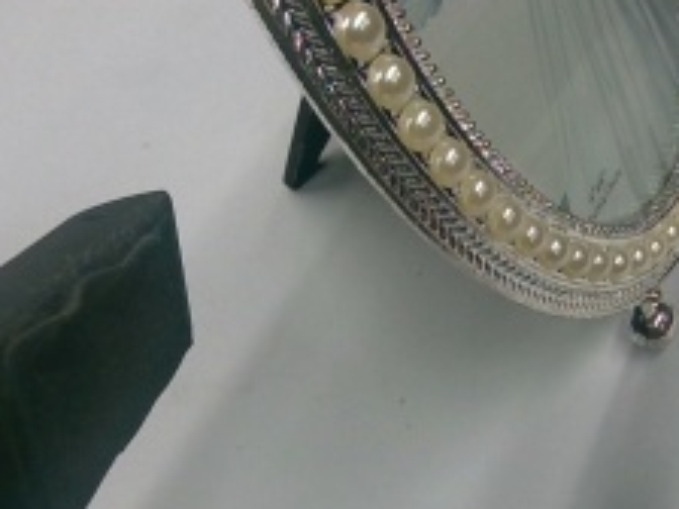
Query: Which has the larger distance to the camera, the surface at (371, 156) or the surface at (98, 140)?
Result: the surface at (98, 140)
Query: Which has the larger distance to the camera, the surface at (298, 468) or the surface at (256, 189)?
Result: the surface at (256, 189)
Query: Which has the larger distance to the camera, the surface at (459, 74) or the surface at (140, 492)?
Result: the surface at (140, 492)
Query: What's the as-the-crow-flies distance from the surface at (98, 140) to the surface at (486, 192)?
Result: about 0.193m
